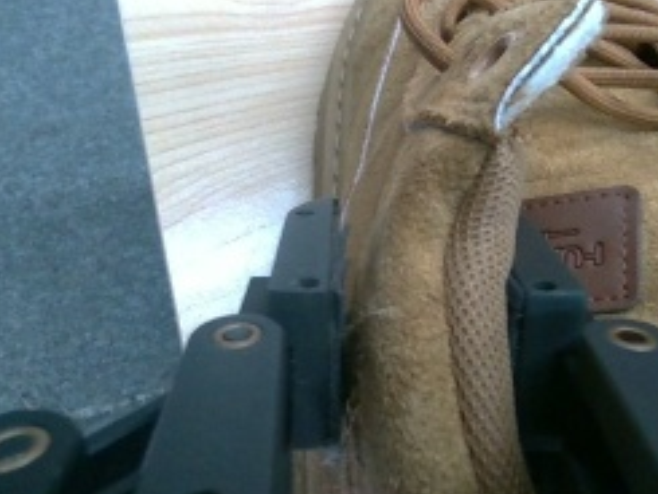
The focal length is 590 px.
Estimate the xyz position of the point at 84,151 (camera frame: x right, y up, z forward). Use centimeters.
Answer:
(-35.2, 13.8, 86.7)

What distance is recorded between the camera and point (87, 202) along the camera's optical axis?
845mm

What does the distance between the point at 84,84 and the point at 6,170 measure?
0.558 ft

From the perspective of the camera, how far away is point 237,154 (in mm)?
221

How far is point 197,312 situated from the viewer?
0.200 metres

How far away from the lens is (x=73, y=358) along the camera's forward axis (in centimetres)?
78.1

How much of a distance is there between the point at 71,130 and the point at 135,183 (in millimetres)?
124

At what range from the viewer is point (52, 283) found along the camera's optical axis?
0.805 metres

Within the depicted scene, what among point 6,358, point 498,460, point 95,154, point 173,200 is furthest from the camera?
point 95,154

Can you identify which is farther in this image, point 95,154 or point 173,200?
point 95,154

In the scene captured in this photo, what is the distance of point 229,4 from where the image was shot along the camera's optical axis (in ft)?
0.792

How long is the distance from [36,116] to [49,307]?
285mm

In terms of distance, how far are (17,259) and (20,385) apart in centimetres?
16.8

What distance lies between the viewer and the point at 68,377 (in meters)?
0.774

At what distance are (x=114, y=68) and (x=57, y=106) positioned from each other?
101 mm

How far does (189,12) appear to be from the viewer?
0.780ft

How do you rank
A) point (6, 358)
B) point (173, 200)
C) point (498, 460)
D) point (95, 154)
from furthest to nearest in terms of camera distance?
point (95, 154) > point (6, 358) > point (173, 200) > point (498, 460)

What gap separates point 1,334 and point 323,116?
2.351ft

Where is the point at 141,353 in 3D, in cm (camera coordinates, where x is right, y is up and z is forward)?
(-25.1, -14.3, 79.8)

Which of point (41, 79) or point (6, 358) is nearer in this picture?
point (6, 358)

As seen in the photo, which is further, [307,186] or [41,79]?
[41,79]

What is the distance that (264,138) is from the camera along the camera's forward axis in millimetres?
225

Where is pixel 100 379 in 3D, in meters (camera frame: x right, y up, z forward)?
(-0.298, -0.175, 0.780)
